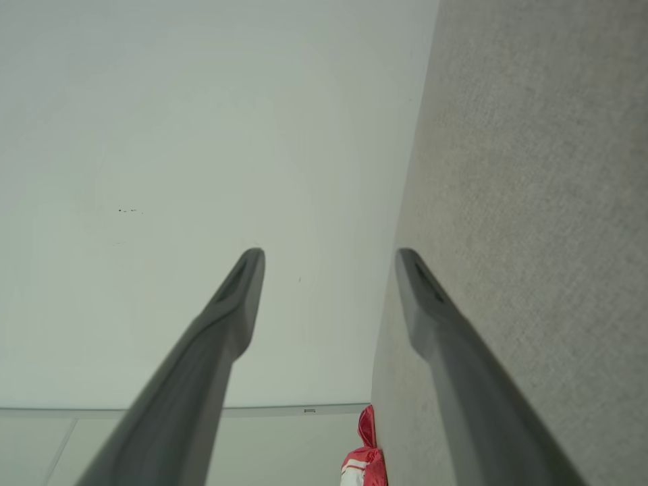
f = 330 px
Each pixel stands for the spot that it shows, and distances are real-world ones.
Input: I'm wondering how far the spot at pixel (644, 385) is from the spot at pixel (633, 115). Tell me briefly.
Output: Close to 101 mm.
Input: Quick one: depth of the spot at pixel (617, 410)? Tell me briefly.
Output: 127 mm.
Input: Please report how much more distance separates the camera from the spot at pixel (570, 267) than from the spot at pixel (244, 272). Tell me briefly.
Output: The gap is 52 mm.
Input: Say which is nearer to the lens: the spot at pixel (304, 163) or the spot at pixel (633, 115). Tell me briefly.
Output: Closer: the spot at pixel (633, 115)
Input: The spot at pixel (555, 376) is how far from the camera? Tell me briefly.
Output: I'd estimate 159 mm.
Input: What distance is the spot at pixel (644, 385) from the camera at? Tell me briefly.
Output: Somewhere near 116 mm.
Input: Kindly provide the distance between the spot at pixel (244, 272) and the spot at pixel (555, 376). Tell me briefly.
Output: Close to 162 mm.
